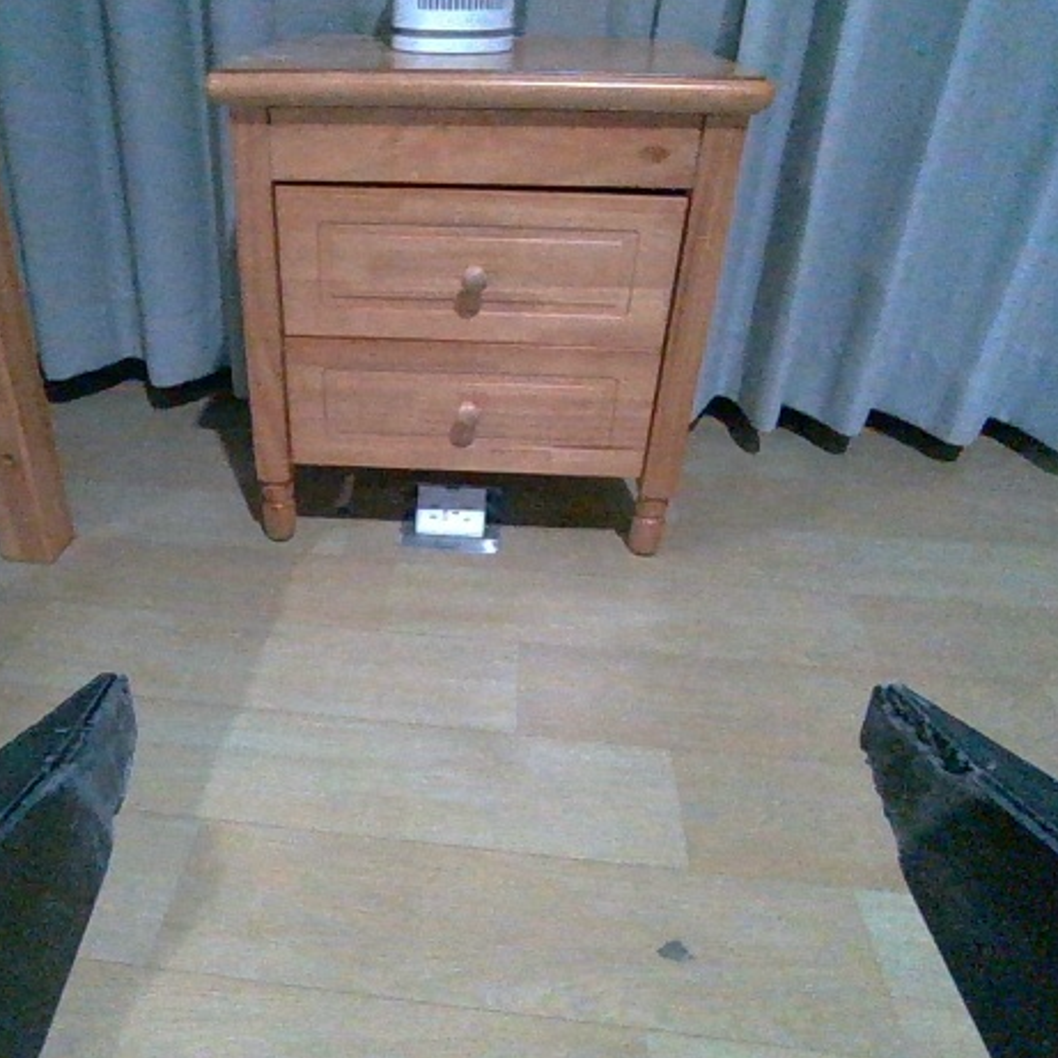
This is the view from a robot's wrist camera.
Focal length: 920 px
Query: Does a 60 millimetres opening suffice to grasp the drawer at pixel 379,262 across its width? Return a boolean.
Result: False
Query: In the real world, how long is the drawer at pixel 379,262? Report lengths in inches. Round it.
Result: About 14 inches.
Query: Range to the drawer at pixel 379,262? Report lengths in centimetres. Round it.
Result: About 86 centimetres.
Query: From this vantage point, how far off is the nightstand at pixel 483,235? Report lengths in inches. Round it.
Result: About 33 inches.
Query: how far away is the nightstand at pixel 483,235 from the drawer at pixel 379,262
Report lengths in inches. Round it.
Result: About 4 inches.
